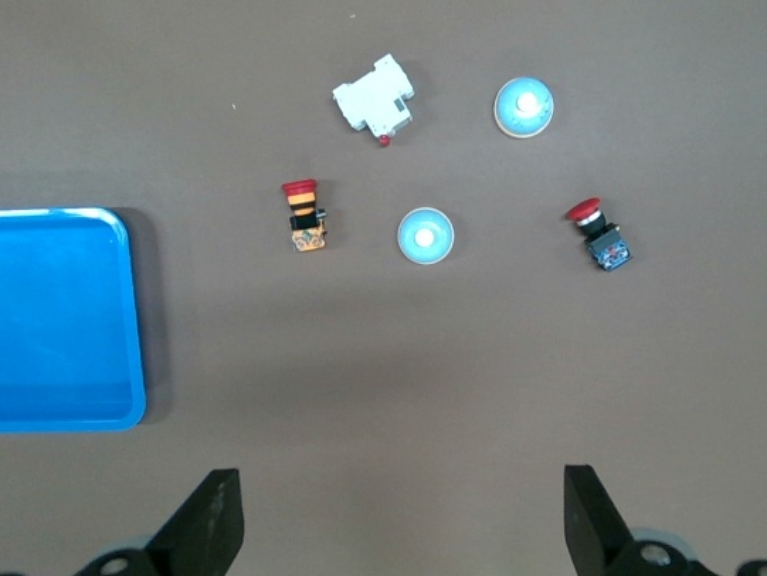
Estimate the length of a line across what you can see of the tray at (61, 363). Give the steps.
True size ≈ 26.4 cm
Edge pixels: (59, 209), (64, 431)
Size in pixels = √((64 - 59)² + (431 - 209)²) = 222 px
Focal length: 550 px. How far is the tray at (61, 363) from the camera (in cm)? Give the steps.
Distance = focal length × true size / size in pixels = 550 × 26.4 / 222 = 65.4 cm
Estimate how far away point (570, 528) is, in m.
0.140
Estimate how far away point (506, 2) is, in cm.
59.3
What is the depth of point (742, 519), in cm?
66.3
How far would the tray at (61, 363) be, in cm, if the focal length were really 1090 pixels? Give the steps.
Distance = focal length × true size / size in pixels = 1090 × 26.4 / 222 = 129.6 cm
